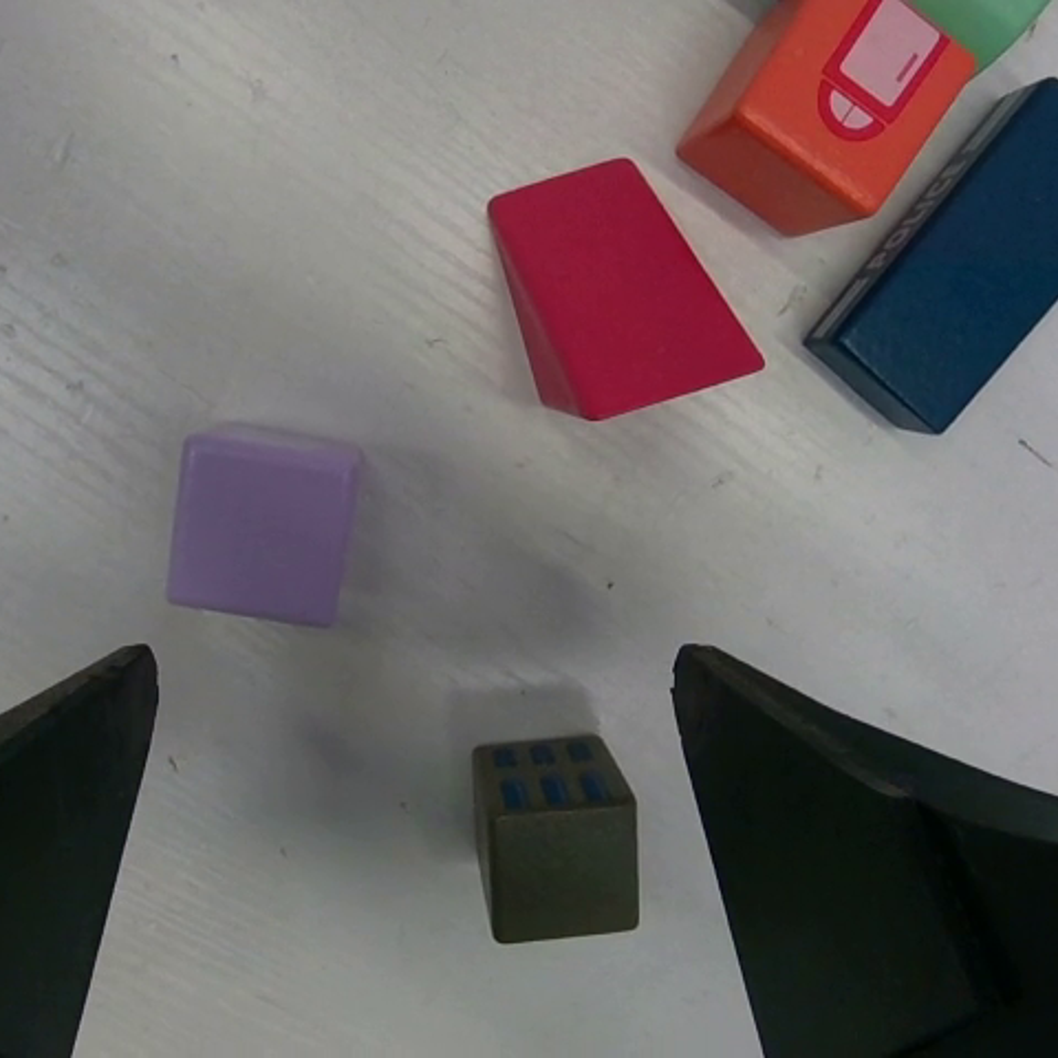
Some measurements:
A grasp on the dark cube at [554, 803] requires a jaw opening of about 29 millimetres.
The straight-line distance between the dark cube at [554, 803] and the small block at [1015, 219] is 135 millimetres.
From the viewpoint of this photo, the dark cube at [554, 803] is 161 millimetres away.
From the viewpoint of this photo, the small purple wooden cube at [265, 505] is 145 millimetres away.
